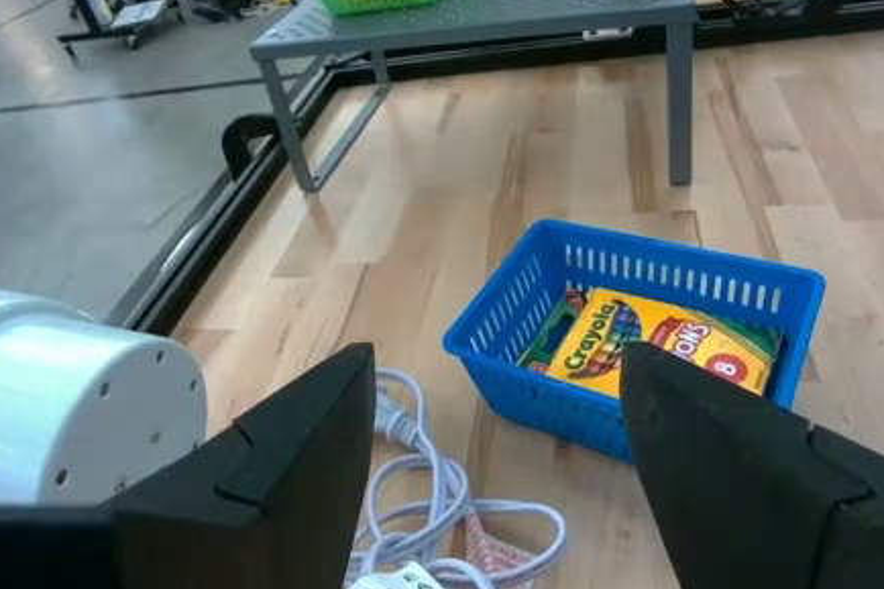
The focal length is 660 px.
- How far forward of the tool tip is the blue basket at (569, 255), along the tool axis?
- 0.263 m
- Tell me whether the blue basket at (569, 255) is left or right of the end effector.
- right
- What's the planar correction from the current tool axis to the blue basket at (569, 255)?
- 0.063 m right, then 0.078 m down
